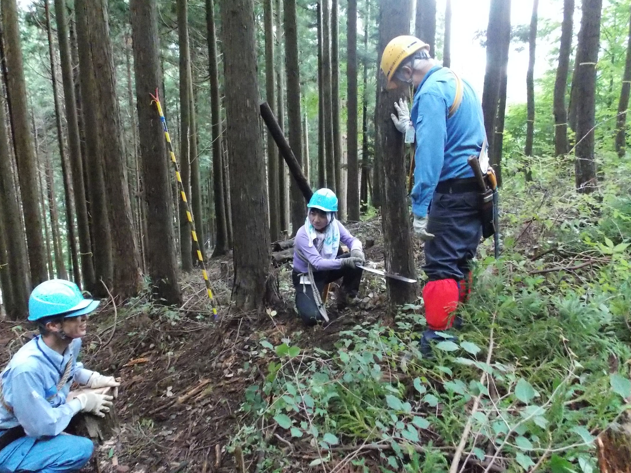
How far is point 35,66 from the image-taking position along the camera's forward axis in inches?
809

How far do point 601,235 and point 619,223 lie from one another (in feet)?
1.12

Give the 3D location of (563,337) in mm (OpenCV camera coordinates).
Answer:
(1657, 674, 2627)

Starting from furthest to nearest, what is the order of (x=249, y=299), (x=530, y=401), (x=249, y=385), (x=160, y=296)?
1. (x=160, y=296)
2. (x=249, y=299)
3. (x=249, y=385)
4. (x=530, y=401)

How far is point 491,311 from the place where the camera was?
10.2 feet

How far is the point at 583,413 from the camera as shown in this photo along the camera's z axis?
6.85ft

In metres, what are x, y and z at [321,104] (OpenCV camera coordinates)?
(0.20, -4.54, 13.49)

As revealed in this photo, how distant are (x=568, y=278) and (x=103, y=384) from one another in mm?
4280

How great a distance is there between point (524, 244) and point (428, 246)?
8.03 feet

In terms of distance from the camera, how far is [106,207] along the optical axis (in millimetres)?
8276

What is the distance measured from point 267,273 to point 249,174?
3.98 ft

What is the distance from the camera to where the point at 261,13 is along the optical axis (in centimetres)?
1548

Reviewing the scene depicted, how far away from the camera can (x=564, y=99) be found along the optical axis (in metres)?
12.3

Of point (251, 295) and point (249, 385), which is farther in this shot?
point (251, 295)

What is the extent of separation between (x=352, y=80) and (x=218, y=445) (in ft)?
43.8

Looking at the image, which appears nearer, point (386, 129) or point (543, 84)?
point (386, 129)

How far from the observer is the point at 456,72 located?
10.6 ft

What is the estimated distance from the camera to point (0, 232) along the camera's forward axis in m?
8.89

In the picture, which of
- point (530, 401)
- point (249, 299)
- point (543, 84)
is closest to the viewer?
point (530, 401)

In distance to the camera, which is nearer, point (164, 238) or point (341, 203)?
point (164, 238)

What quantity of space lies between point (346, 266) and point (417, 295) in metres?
1.06

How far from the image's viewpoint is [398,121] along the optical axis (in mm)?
3501

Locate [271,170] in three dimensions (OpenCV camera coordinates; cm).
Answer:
(-138, -209, 1237)
